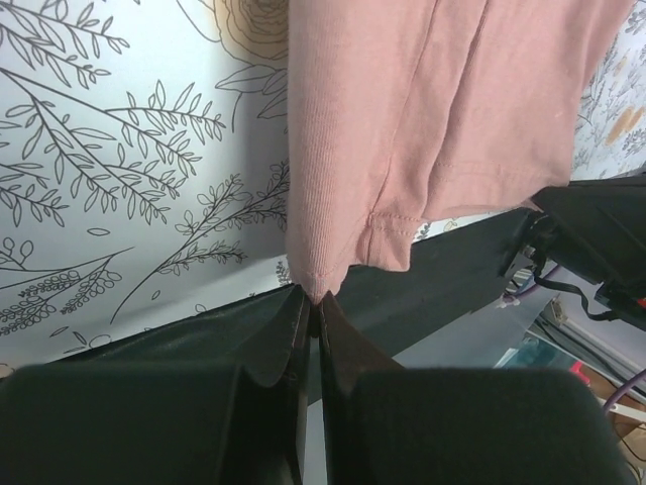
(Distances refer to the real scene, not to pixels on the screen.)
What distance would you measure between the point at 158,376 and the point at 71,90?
8.4 cm

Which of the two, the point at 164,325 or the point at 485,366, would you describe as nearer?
the point at 164,325

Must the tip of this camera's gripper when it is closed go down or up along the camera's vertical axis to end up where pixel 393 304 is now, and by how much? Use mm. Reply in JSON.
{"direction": "down", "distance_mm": 22}

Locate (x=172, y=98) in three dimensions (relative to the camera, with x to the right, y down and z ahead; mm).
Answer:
(-38, -39, 104)

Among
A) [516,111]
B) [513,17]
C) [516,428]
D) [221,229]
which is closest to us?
[516,428]

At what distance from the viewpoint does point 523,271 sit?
0.444 m

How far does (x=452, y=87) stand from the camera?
0.165 metres

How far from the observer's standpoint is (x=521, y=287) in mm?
468

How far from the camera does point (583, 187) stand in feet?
0.812

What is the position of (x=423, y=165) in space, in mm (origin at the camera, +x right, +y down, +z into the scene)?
(48, -36, 177)

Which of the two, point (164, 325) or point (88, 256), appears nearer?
point (88, 256)

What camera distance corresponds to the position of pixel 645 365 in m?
0.606

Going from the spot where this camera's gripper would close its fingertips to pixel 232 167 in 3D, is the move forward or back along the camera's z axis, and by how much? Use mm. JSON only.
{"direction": "back", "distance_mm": 21}

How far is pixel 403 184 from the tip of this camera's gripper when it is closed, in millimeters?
67

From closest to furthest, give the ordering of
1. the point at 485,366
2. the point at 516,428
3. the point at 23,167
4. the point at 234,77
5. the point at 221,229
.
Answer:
the point at 516,428
the point at 23,167
the point at 234,77
the point at 221,229
the point at 485,366

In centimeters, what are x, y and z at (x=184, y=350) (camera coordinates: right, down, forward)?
(-5.4, 4.3, 16.3)

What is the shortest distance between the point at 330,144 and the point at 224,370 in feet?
0.314

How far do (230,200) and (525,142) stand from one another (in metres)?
0.186

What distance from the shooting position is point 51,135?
9.2 centimetres

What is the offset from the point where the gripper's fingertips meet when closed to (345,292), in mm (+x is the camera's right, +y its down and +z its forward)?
(18, 8, 71)

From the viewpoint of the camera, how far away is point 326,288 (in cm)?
13.7

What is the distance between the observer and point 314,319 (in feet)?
0.348

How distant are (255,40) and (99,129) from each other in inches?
1.90

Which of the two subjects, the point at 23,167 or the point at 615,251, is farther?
the point at 615,251

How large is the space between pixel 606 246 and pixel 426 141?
0.549ft

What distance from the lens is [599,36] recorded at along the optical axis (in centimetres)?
23.1

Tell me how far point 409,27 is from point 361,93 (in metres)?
0.032
